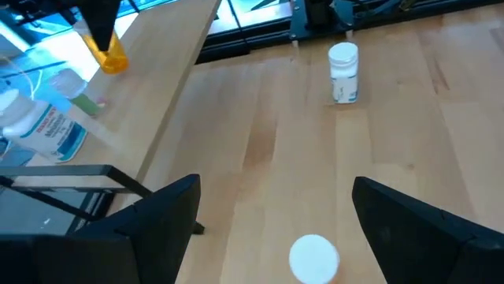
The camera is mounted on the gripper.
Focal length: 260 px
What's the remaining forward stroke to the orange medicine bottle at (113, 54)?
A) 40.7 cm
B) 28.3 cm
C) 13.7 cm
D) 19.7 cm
B
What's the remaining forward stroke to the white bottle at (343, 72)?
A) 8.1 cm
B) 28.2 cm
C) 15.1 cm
B
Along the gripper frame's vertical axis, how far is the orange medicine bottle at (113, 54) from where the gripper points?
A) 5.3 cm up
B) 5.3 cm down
A
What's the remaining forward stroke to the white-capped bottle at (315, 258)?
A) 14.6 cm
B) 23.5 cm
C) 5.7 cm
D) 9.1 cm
D
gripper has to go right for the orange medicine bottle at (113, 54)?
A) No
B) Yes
A
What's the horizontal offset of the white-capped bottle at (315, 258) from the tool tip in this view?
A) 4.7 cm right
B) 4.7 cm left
A
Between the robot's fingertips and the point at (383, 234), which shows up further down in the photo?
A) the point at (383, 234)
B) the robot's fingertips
A
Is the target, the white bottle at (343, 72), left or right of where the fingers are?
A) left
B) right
B
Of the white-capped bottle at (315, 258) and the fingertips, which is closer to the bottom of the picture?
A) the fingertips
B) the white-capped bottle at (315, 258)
B
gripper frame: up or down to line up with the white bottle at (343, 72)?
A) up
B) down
A
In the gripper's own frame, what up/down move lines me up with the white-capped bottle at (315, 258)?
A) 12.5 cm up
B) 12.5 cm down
B
